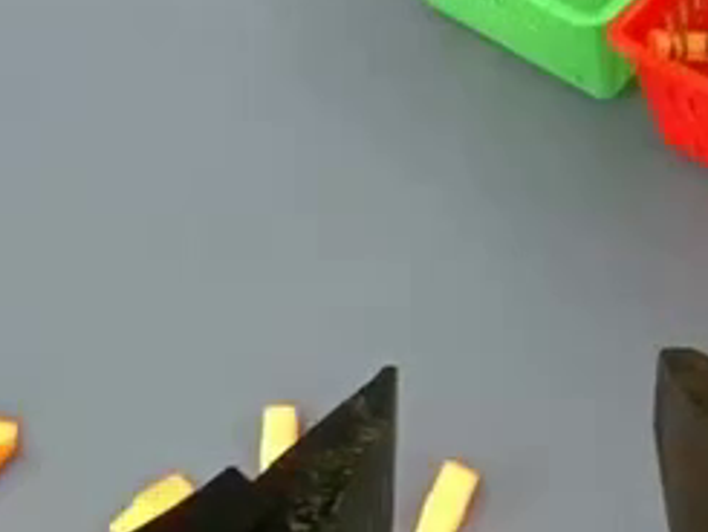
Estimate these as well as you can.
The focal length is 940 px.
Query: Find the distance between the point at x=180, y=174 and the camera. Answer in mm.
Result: 350mm
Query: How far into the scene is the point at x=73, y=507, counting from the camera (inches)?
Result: 11.6in
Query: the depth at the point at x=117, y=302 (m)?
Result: 0.329m
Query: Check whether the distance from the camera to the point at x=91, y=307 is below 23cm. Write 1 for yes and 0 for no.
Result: 0
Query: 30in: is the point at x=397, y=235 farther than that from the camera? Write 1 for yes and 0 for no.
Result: 0
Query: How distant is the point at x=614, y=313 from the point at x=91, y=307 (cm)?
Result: 17.7cm
